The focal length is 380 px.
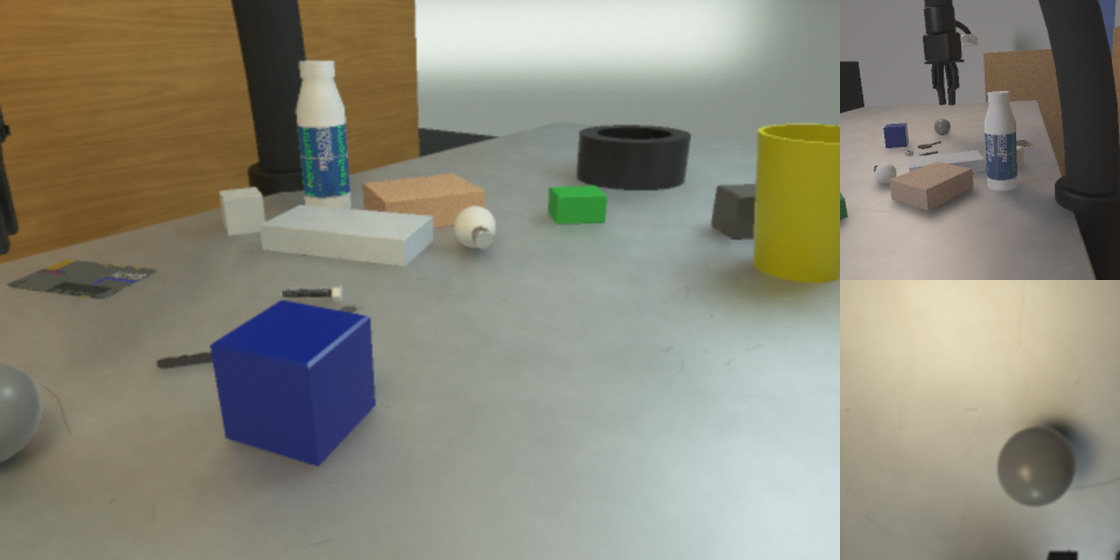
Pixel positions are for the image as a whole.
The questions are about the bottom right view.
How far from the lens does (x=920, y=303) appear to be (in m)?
0.230

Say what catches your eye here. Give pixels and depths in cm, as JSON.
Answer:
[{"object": "ball", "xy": [1036, 466], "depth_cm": 19.5}]

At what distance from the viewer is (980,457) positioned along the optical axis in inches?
9.78

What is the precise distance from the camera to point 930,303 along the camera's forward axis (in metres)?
0.228

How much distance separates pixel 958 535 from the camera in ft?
0.883

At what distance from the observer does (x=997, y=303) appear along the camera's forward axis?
8.53 inches
